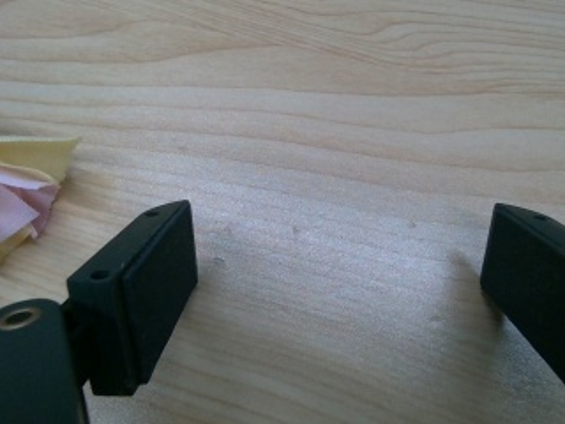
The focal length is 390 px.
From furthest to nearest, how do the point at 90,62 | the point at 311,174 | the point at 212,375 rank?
the point at 90,62
the point at 311,174
the point at 212,375

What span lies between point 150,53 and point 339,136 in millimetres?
78

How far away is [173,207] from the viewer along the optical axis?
0.084 m

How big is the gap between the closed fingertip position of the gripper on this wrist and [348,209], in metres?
0.008

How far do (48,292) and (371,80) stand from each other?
118mm

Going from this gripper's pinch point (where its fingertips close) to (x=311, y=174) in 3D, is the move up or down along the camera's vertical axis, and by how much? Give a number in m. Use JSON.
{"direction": "up", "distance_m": 0.018}

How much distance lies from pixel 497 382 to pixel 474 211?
0.151 ft

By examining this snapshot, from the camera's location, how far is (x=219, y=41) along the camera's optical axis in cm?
14.6

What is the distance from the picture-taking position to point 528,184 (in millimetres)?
111

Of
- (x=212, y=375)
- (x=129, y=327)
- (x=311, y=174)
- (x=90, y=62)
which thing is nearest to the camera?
(x=129, y=327)

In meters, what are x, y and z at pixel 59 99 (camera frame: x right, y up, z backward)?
(-0.076, 0.038, -0.136)

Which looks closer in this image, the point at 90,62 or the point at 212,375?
the point at 212,375

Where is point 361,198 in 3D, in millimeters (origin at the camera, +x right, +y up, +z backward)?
(23, 4, -112)

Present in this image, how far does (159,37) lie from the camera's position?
0.486ft

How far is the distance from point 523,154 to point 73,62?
15.9 cm

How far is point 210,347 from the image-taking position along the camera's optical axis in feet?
0.313

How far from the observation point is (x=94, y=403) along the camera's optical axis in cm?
8.5

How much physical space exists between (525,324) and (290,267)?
56 mm

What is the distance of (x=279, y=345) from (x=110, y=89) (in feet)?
0.344

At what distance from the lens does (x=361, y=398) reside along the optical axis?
8.8cm

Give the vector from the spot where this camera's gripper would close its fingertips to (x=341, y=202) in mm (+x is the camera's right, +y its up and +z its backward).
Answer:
(1, 9, 0)

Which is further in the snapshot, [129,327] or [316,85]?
[316,85]

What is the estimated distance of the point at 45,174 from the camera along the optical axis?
0.109 metres

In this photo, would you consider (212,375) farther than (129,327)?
Yes

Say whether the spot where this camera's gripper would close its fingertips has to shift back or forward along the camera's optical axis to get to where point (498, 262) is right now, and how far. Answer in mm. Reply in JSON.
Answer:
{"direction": "back", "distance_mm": 30}

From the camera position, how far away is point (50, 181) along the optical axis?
0.358 feet

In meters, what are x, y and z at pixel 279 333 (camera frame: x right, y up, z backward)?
(0.000, -0.030, -0.096)
